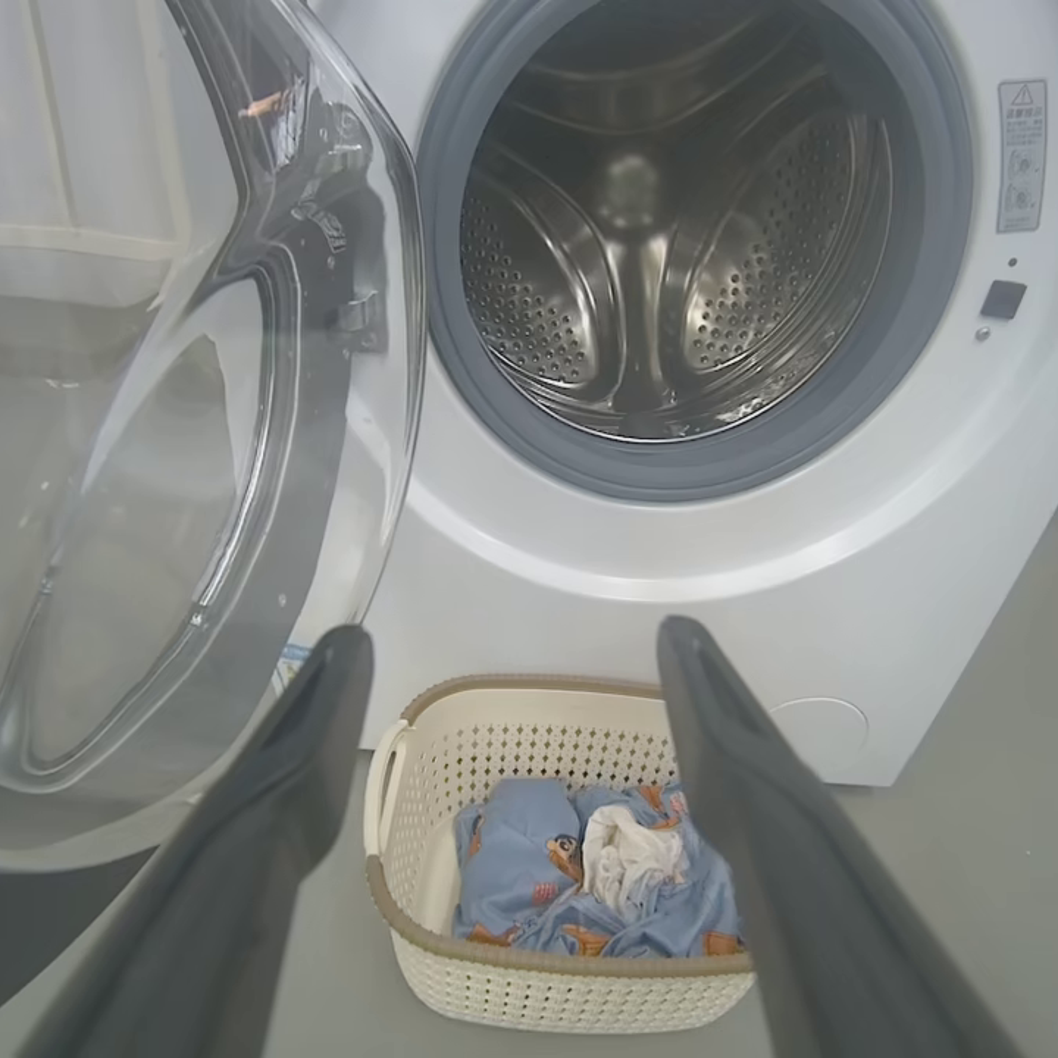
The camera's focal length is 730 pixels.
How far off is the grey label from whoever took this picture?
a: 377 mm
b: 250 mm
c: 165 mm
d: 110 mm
a
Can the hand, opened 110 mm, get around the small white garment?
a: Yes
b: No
a
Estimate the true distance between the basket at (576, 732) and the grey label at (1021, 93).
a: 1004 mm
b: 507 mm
b
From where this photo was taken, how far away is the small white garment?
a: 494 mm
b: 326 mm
a
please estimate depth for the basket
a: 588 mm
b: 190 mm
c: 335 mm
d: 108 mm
a
